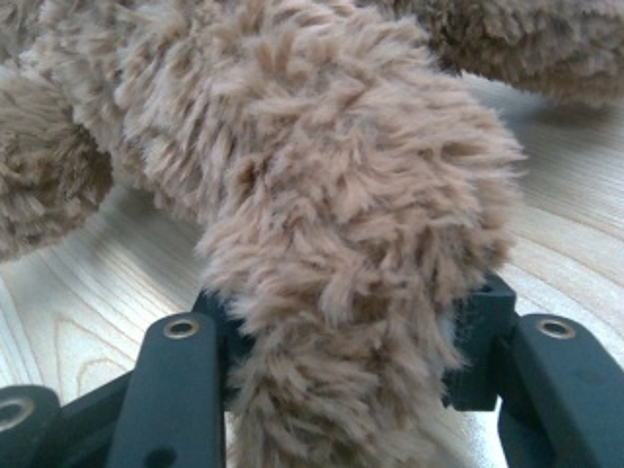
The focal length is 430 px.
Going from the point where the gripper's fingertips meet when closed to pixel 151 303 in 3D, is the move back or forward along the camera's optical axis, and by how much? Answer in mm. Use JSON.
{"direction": "forward", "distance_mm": 54}

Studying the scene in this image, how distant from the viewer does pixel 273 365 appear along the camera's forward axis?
68 mm

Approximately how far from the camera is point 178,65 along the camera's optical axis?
0.281 feet

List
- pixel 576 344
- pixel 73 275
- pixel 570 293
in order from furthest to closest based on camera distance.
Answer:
1. pixel 73 275
2. pixel 570 293
3. pixel 576 344

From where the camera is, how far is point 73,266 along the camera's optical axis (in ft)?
0.62

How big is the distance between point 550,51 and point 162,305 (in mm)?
163

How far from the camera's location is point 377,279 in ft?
0.22

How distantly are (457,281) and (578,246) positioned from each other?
3.40 inches

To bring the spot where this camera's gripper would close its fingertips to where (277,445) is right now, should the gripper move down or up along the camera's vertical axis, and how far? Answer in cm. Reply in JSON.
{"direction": "down", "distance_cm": 2.8}

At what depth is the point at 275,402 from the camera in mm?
68

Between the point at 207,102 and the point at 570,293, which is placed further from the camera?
the point at 570,293

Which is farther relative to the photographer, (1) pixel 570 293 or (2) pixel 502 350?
(1) pixel 570 293

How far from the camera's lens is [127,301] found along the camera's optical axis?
0.17 m

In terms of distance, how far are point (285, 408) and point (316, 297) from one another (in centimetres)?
1.9

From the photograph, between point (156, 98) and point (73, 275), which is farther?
point (73, 275)

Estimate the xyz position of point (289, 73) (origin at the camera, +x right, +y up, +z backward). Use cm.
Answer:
(-0.4, 2.9, -7.6)

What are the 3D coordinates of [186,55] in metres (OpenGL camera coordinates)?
(-0.026, 0.036, -0.086)

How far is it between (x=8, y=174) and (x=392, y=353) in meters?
0.14

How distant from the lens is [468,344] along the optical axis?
2.94 inches

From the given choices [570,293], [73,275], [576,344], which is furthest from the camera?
[73,275]

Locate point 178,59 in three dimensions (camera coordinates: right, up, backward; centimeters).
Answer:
(-2.7, 3.6, -8.5)

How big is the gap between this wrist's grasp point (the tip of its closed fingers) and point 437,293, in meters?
0.04

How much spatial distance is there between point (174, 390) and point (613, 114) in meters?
0.18

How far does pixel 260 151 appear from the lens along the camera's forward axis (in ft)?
0.25

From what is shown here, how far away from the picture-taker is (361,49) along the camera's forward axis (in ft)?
0.25

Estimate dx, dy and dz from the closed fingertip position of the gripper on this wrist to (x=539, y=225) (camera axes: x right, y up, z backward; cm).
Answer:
(6.9, 0.9, -2.9)
